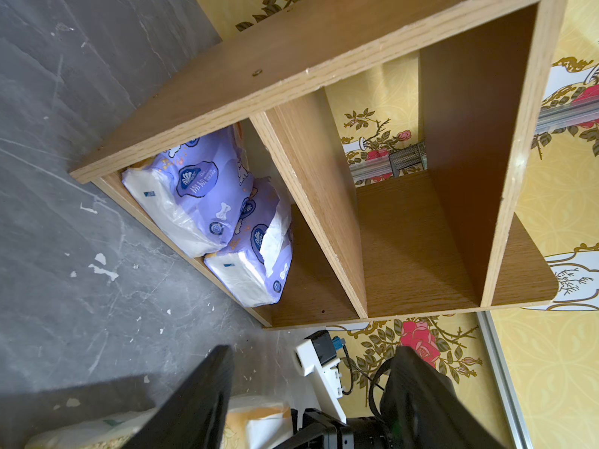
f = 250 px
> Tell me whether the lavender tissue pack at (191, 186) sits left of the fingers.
yes
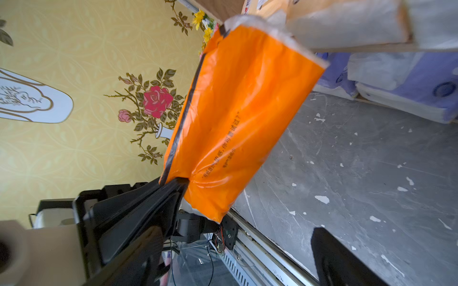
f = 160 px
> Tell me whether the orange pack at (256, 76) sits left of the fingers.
no
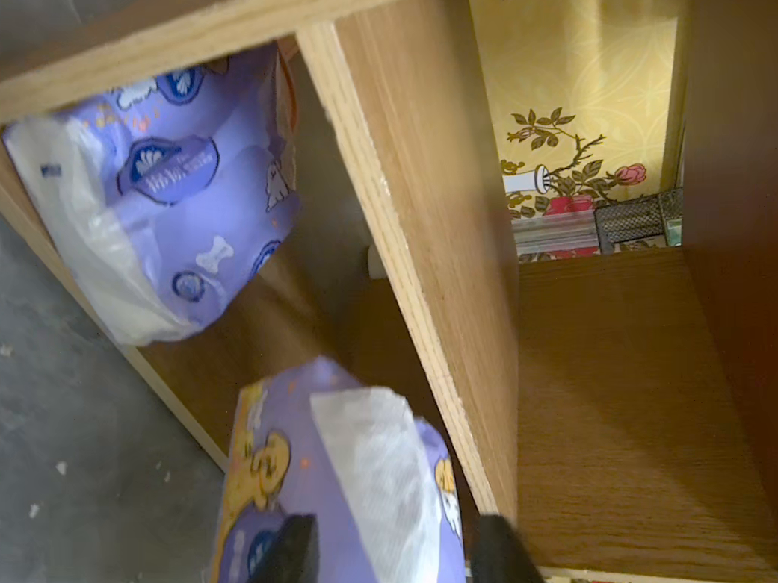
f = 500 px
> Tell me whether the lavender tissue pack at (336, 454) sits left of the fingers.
yes
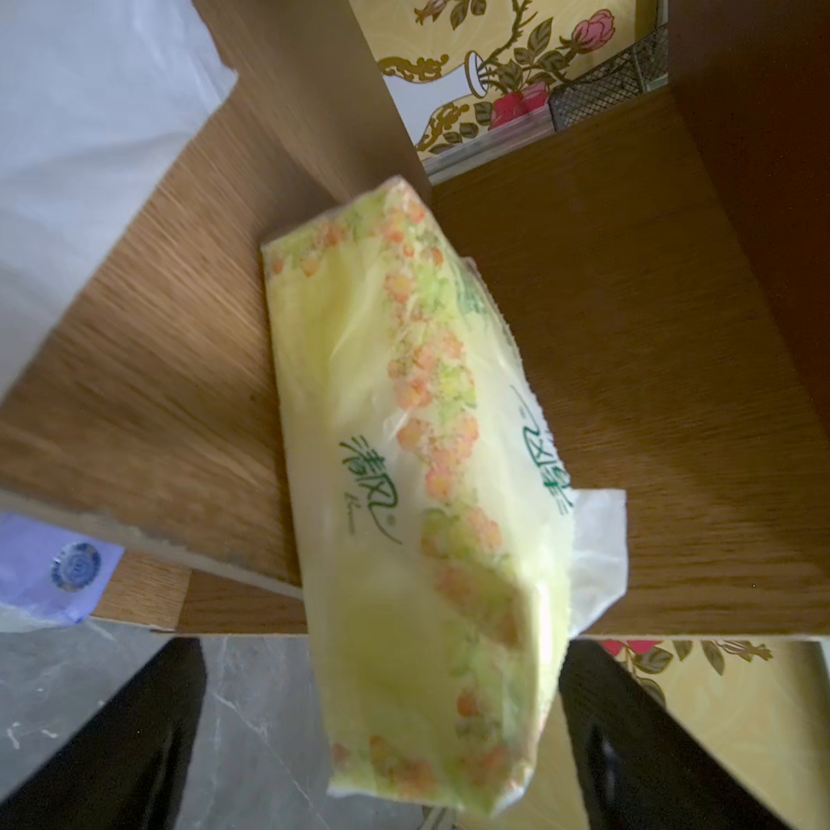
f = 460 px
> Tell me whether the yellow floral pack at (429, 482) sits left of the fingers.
no
